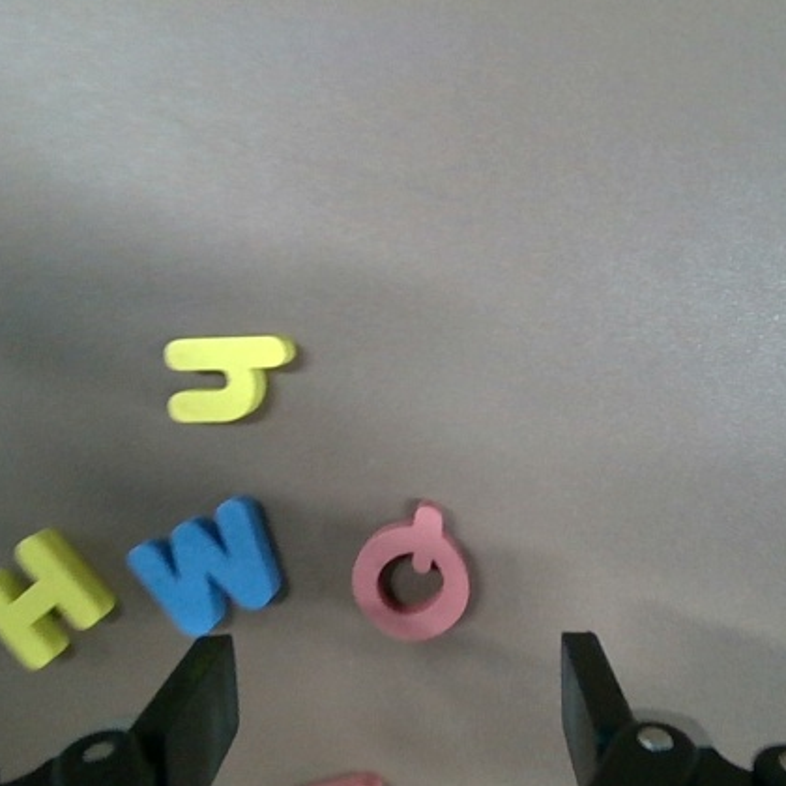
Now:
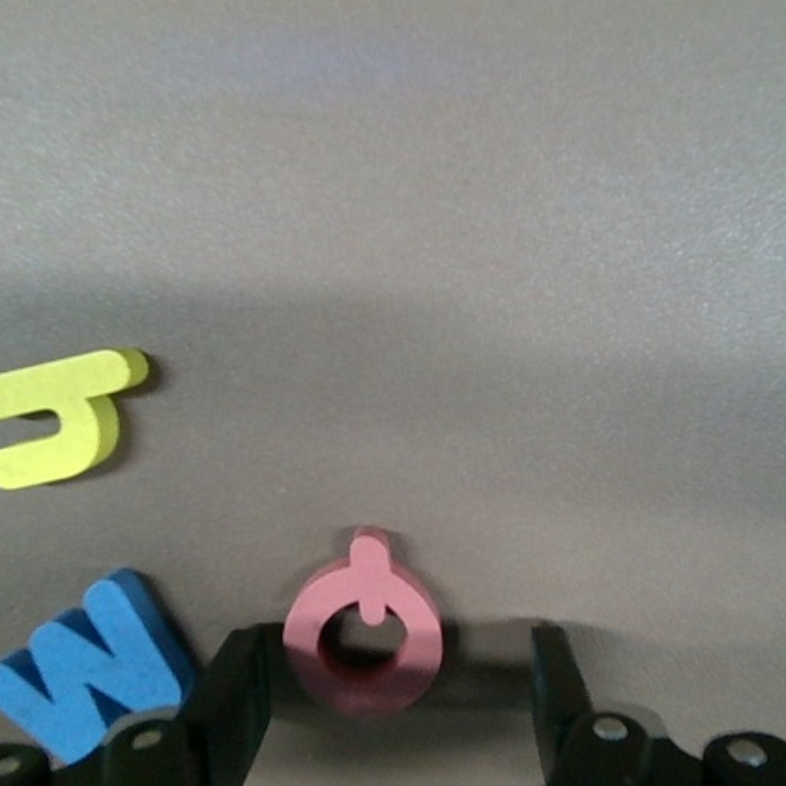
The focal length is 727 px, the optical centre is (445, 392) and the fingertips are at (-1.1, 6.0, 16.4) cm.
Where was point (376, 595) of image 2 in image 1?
[427, 551]
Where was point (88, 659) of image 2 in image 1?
[211, 555]
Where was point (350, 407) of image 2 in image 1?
[434, 411]
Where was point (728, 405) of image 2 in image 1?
[714, 464]
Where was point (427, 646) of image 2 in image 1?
[457, 597]
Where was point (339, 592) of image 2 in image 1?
[400, 544]
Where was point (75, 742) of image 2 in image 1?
[188, 614]
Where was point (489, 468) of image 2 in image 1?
[526, 476]
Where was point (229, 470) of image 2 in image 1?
[337, 439]
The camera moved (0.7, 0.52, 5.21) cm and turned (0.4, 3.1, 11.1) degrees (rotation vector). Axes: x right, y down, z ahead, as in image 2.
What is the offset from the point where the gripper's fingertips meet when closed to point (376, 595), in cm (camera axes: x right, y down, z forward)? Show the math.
Same point in image 1: (427, 551)
Lens distortion: small
With the camera's turn undone = (427, 551) rotated by (-0.4, -3.1, -11.1) degrees = (419, 561)
Shift in x = 419 - 376 = 43 px
Pixels from centre = 419 - 445 = -26 px
Depth = (focal length * move right - pixels from centre * move ahead) / shift = (727 * 0.7 - (-26) * 5.21) / 43 = (508.9 - (-135.46)) / 43 = 644.36 / 43 = 15.0 cm
Right of the camera = (x - centre x) * depth / focal length = (376 - 445) * 15.0 / 727 = -1.4 cm
Down from the camera = (y - centre y) * depth / focal length = (595 - 392) * 15.0 / 727 = 4.2 cm
Offset = (right, down, depth) - fingertips = (-1.4, 4.2, 15.0) - (-1.1, 6.0, 16.4) = (-0.3, -1.8, -1.4) cm
Between the fingers? no
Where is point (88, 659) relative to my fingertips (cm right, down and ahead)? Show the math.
Same point in image 1: (211, 555)
Lens distortion: small
With the camera's turn undone = (211, 555) rotated by (-0.4, -3.1, -11.1) degrees = (204, 610)
Shift in x = 204 - 88 = 116 px
Pixels from centre = 204 - 445 = -241 px
Depth = (focal length * move right - pixels from centre * move ahead) / shift = (727 * 0.7 - (-241) * 5.21) / 116 = (508.9 - (-1255.61)) / 116 = 1764.51 / 116 = 15.2 cm
Right of the camera = (x - centre x) * depth / focal length = (88 - 445) * 15.2 / 727 = -7.5 cm
Down from the camera = (y - centre y) * depth / focal length = (659 - 392) * 15.2 / 727 = 5.6 cm
Offset = (right, down, depth) - fingertips = (-7.5, 5.6, 15.2) - (-1.1, 6.0, 16.4) = (-6.4, -0.4, -1.2) cm
Between the fingers? no
